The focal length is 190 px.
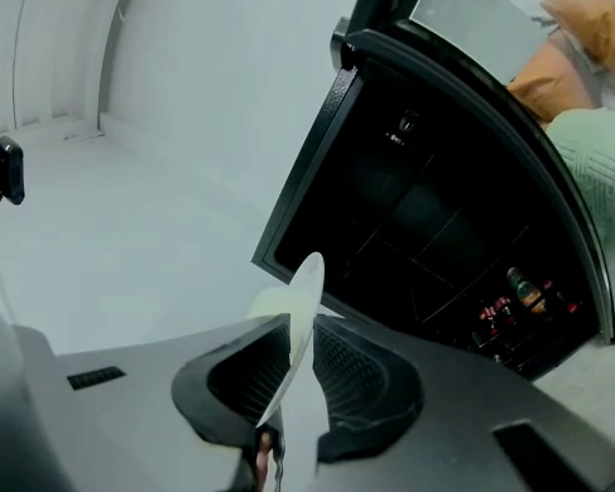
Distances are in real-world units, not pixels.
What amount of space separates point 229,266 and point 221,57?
0.81 meters

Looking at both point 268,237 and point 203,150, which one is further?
point 203,150

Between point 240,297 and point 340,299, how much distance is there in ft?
1.24

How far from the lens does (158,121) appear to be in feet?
2.29

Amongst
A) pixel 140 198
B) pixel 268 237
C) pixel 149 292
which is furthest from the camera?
pixel 140 198

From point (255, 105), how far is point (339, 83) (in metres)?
0.56

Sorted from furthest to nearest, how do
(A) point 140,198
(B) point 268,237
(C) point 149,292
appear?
(A) point 140,198 → (C) point 149,292 → (B) point 268,237

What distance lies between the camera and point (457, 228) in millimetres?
444

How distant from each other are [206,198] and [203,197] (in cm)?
1.5

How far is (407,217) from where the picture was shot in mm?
471

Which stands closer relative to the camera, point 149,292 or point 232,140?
point 149,292

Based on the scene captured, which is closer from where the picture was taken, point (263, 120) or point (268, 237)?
point (268, 237)

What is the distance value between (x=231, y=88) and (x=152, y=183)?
22.64 inches

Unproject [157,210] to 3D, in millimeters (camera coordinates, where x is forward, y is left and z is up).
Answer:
(652, 616, 134)

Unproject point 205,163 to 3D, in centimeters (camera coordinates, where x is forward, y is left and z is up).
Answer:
(74.4, 46.1, 36.4)

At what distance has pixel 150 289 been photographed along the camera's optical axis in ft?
1.54

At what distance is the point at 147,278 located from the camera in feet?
1.58

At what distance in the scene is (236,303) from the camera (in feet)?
1.88

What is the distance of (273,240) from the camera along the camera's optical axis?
0.30 meters

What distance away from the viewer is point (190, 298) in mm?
515

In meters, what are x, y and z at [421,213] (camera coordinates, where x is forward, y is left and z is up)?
(0.455, -0.298, 0.079)

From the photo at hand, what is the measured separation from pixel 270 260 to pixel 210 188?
2.237ft

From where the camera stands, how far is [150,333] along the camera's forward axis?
1.313ft
